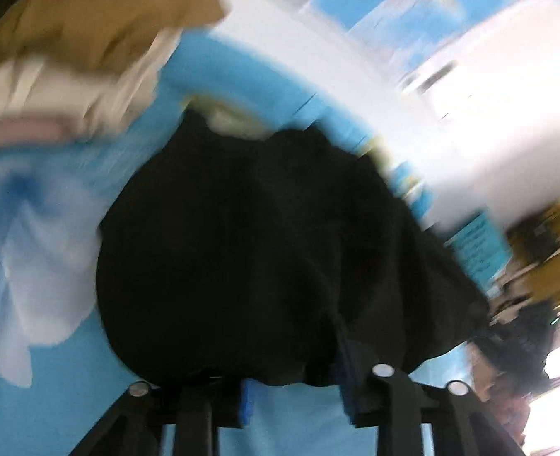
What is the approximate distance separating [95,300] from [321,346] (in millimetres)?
132

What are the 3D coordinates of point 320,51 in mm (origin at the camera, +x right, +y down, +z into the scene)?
(54, -262, 309)

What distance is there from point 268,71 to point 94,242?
1.063 feet

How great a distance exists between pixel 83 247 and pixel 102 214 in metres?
0.028

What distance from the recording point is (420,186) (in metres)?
0.576

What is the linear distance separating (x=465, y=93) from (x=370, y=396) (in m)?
0.517

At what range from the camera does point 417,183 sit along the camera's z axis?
1.838 ft

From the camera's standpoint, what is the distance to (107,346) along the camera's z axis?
113mm

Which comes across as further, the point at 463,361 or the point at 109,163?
the point at 463,361

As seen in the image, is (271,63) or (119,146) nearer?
(119,146)

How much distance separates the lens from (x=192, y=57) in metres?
0.284

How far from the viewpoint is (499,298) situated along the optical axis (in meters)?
0.807

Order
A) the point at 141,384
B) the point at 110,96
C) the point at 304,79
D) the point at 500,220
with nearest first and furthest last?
the point at 141,384, the point at 110,96, the point at 304,79, the point at 500,220

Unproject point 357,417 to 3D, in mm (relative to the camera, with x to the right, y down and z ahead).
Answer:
(22, 54, 57)

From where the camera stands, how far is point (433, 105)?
1.233ft

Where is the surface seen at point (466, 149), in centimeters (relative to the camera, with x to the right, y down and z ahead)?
(42.6, -20.0, 46.3)

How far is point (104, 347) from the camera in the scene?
0.366 feet

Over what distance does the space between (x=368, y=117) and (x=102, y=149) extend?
0.415 m

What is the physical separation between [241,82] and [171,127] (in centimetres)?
15.8

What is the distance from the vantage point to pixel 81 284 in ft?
0.392

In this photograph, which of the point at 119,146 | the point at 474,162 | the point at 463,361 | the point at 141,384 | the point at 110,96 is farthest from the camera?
the point at 474,162

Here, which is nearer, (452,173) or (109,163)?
(109,163)

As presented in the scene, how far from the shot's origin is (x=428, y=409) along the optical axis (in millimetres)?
53
